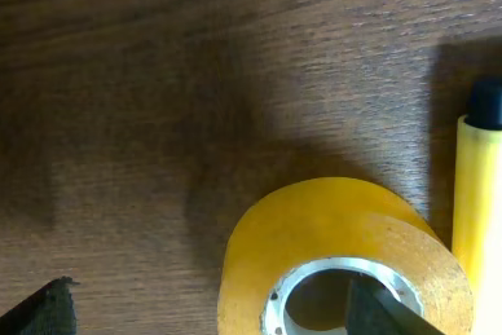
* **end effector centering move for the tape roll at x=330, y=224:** Right: 0.024 m, up: 0.021 m
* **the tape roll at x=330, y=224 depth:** 0.086 m
